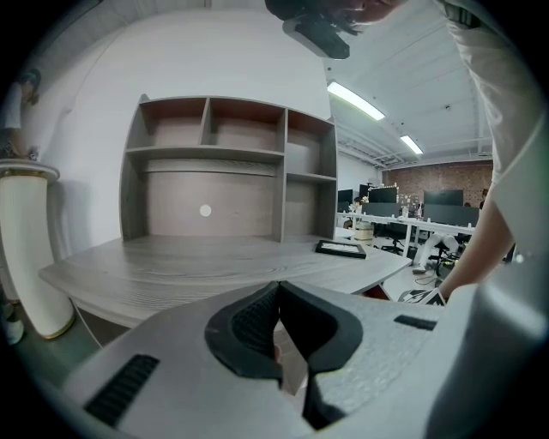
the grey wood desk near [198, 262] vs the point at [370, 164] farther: The point at [370, 164]
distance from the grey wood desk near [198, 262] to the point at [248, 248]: 0.166 meters
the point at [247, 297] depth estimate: 0.073 meters
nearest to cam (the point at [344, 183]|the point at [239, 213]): The point at [239, 213]
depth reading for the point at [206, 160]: 0.477 meters
